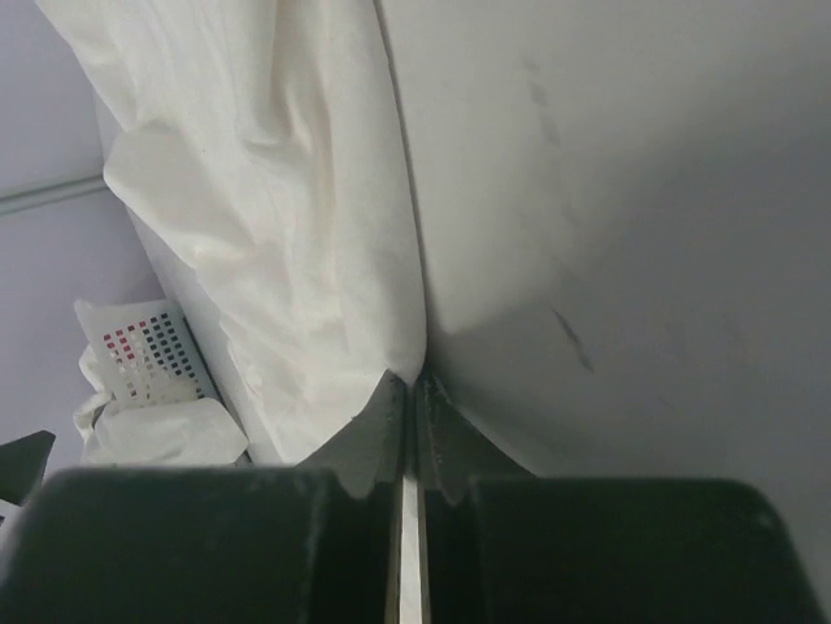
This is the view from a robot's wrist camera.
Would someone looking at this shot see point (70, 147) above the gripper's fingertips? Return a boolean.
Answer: True.
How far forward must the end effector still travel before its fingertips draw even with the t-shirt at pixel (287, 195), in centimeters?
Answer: That'd be 4.6 centimeters.
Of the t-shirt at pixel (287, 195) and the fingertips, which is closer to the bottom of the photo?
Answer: The fingertips are nearer the bottom of the photo than the t-shirt at pixel (287, 195).
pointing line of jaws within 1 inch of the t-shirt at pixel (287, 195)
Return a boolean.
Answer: False
